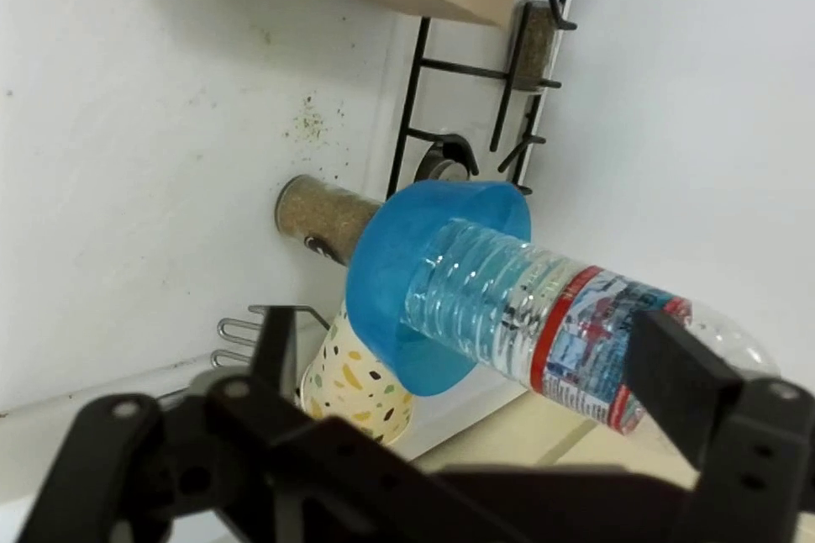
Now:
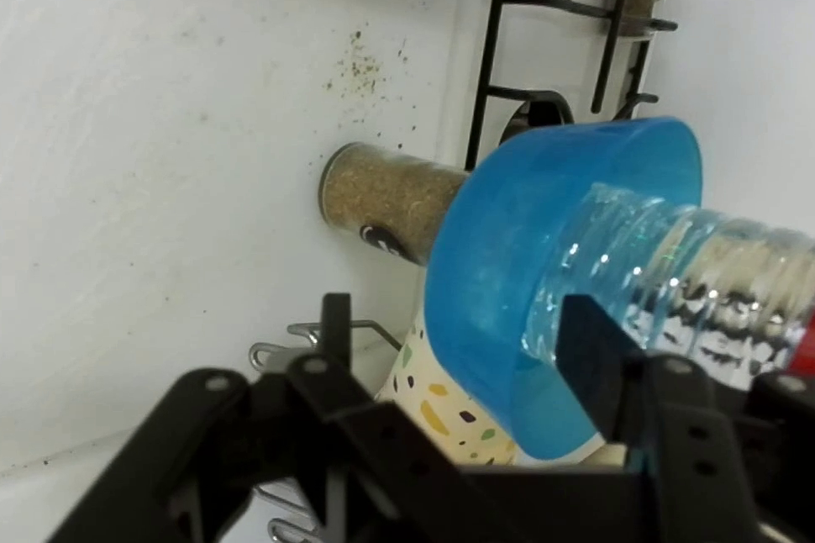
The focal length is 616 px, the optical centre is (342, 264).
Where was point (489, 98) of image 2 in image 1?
[408, 138]
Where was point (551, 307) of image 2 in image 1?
[422, 297]
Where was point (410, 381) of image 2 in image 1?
[335, 350]
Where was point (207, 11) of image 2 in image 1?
[207, 85]
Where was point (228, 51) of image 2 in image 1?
[219, 112]
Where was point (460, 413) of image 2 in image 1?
[370, 372]
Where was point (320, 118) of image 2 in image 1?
[279, 157]
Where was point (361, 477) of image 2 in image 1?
on the gripper
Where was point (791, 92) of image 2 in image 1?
[643, 143]
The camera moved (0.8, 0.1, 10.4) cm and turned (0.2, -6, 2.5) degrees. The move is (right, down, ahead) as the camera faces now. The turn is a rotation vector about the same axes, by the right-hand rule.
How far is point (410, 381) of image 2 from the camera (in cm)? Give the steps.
Same point in image 1: (335, 350)
Lens distortion: small
Corrected for the turn = (335, 350) rotated by (-0.2, 6, -2.5) degrees = (404, 351)
Shift in y = 351 - 381 = -30 px
Pixels from centre = 351 - 264 = 87 px
Depth = (focal length * move down - pixels from centre * move ahead) / shift = (616 * 0.1 - 87 * 10.4) / (-30) = (61.6 - 904.8) / (-30) = -843.2 / (-30) = 28.1 cm
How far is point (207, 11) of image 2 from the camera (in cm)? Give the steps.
Same point in image 1: (207, 85)
Lens distortion: small
Corrected for the turn = (207, 85) rotated by (-0.2, 6, -2.5) degrees = (266, 95)
Shift in y = 95 - 11 = 84 px
Pixels from centre = 95 - 264 = -169 px
Depth = (focal length * move down - pixels from centre * move ahead) / shift = (616 * 0.1 - (-169) * 10.4) / 84 = (61.6 - (-1757.6)) / 84 = 1819.2 / 84 = 21.7 cm
